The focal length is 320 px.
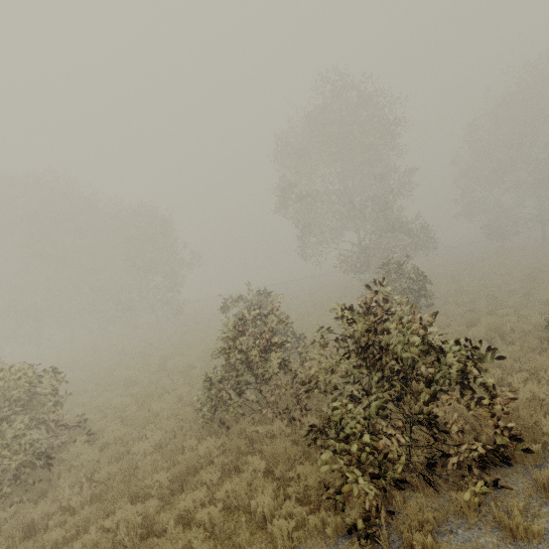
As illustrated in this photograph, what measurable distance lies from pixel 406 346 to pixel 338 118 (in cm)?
2413

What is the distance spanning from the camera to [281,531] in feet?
17.0

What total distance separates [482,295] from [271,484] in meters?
16.8

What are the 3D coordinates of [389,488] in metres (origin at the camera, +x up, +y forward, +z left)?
(-3.50, 5.17, -1.88)

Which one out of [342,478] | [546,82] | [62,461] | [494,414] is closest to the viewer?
[342,478]

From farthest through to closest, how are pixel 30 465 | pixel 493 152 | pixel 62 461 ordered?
pixel 493 152 > pixel 62 461 > pixel 30 465

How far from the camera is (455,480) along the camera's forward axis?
5488 mm

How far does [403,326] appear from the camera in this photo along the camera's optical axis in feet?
16.4

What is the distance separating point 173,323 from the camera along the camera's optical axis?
30992mm

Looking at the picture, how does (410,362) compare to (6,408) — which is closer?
(410,362)

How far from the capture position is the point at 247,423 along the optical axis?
8842 mm

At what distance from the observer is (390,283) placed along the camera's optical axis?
1599 centimetres

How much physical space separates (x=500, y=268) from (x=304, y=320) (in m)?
15.8

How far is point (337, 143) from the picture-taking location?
24.9 m

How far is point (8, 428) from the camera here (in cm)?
828

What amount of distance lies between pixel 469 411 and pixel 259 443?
16.7ft

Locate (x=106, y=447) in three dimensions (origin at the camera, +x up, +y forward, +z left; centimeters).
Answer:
(-542, 1017, 524)

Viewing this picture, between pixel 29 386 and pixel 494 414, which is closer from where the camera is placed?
pixel 494 414

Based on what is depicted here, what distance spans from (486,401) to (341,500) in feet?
9.58

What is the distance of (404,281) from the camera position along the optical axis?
14870 mm

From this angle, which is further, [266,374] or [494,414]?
[266,374]
